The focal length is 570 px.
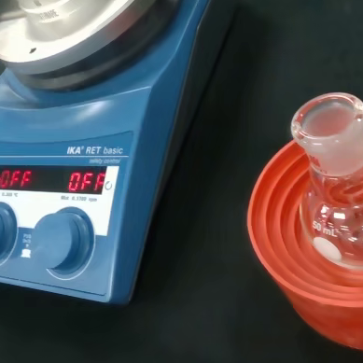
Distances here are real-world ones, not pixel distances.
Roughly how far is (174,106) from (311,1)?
0.451 ft

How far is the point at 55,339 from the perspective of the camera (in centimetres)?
33.2

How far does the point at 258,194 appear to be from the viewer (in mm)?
268

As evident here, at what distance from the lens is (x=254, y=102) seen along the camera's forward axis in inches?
14.65

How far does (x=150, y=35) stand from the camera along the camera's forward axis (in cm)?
35.2

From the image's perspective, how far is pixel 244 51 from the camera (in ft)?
1.329

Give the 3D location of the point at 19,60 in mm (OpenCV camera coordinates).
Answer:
(-102, -76, 353)

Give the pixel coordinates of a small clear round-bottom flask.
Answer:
[354,202]

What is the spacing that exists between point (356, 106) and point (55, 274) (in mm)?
191

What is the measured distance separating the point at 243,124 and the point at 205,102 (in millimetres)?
41

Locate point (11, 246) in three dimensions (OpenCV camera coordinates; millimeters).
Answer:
(-103, 39, 343)

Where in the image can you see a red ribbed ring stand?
[354,299]

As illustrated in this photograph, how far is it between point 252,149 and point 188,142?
4.8 cm

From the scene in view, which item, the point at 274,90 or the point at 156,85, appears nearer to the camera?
the point at 156,85

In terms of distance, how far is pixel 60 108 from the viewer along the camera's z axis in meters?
0.352

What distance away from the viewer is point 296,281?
0.782 ft

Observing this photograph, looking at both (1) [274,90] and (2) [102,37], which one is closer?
(2) [102,37]

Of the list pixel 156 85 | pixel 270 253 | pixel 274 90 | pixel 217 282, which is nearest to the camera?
pixel 270 253

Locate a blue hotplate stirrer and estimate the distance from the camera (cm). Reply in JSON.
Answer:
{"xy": [80, 184], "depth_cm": 32.8}

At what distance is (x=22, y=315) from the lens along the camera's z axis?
353mm
